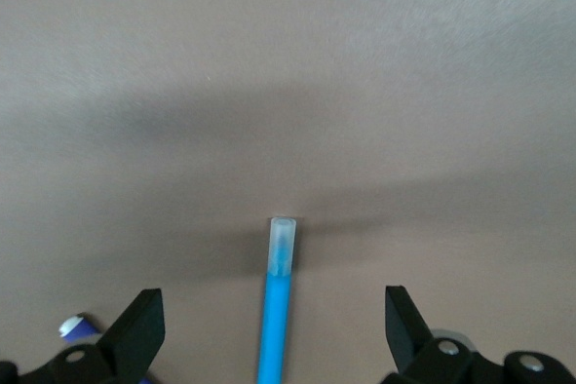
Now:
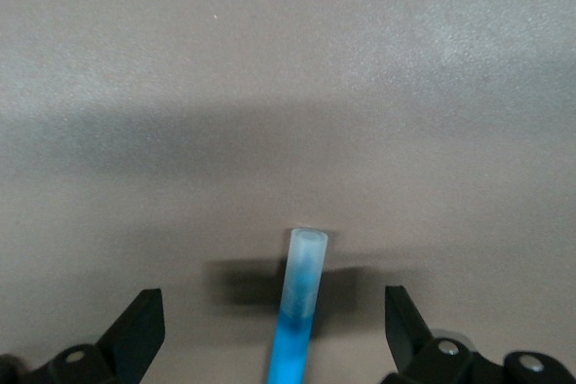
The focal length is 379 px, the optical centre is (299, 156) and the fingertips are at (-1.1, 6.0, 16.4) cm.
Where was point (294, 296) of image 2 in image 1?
[275, 263]
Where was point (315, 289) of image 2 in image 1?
[290, 258]
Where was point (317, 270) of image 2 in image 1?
[290, 244]
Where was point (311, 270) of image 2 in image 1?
[286, 244]
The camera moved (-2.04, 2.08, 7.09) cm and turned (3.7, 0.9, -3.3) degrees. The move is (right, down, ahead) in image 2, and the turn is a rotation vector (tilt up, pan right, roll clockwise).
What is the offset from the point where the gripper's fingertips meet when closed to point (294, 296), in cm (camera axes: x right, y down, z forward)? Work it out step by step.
Same point in image 1: (275, 263)
Lens distortion: small
Without the rotation = (275, 263) rotated by (-3.7, -0.9, 3.3) degrees = (261, 288)
Shift in x = 261 − 294 = -33 px
Pixels from centre = 261 − 299 = -38 px
Depth = (focal length × move right − pixels from centre × move ahead) ÷ shift = (379 × (-2.04) − (-38) × 7.09) ÷ (-33) = (-773.16 − (-269.42)) ÷ (-33) = -503.74 ÷ (-33) = 15.3 cm
Right of the camera = (x − centre x) × depth ÷ focal length = (294 − 299) × 15.3 ÷ 379 = -0.2 cm
Down from the camera = (y − centre y) × depth ÷ focal length = (296 − 156) × 15.3 ÷ 379 = 5.7 cm
From the fingertips = (right, down, depth) − fingertips = (-0.2, 5.7, 15.3) − (-1.1, 6.0, 16.4) = (0.9, -0.3, -1.1) cm
Between the fingers? yes
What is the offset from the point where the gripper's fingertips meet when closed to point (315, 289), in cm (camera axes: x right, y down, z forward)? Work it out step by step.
Same point in image 1: (290, 258)
Lens distortion: small
Without the rotation = (290, 258) rotated by (-3.7, -0.9, 3.3) degrees = (277, 284)
Shift in x = 277 − 315 = -38 px
Pixels from centre = 277 − 299 = -22 px
Depth = (focal length × move right − pixels from centre × move ahead) ÷ shift = (379 × (-2.04) − (-22) × 7.09) ÷ (-38) = (-773.16 − (-155.98)) ÷ (-38) = -617.18 ÷ (-38) = 16.2 cm
Right of the camera = (x − centre x) × depth ÷ focal length = (315 − 299) × 16.2 ÷ 379 = 0.7 cm
Down from the camera = (y − centre y) × depth ÷ focal length = (289 − 156) × 16.2 ÷ 379 = 5.7 cm
From the fingertips = (right, down, depth) − fingertips = (0.7, 5.7, 16.2) − (-1.1, 6.0, 16.4) = (1.8, -0.3, -0.2) cm
Between the fingers? yes
